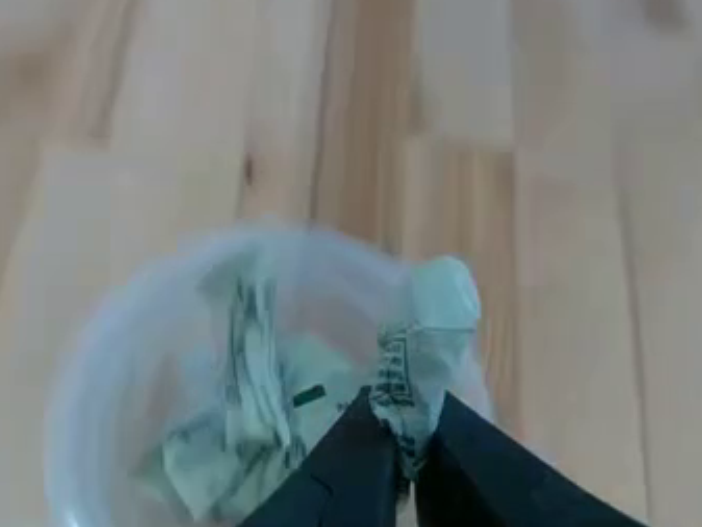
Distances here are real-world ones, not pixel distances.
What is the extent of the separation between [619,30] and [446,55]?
0.087m

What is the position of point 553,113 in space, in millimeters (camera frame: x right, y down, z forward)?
(84, -62, 284)

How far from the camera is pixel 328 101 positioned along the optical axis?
26.9 centimetres

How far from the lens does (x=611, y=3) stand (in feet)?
1.043

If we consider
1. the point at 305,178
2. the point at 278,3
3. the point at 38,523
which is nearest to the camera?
the point at 38,523

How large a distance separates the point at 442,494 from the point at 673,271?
0.213 m

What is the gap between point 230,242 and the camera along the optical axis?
0.178 m

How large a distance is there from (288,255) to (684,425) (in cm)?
15.5

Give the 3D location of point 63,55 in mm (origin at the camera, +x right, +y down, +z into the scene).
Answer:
(-109, -79, 259)

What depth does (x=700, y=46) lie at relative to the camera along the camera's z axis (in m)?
0.315

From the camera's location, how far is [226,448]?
18.3 centimetres

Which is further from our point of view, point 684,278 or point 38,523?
point 684,278

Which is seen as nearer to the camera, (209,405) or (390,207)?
(209,405)

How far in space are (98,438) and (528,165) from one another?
191mm

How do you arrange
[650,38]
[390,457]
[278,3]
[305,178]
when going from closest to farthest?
[390,457] < [305,178] < [278,3] < [650,38]

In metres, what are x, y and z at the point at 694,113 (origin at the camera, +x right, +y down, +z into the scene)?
(0.150, -0.065, 0.297)

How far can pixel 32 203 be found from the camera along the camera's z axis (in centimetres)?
23.1

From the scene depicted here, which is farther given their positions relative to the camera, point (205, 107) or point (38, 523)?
point (205, 107)

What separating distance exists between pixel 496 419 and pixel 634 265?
0.086m

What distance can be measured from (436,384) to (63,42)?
9.10 inches

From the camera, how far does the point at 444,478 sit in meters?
0.079

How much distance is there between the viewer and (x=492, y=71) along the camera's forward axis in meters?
0.289

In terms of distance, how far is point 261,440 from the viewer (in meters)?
0.182
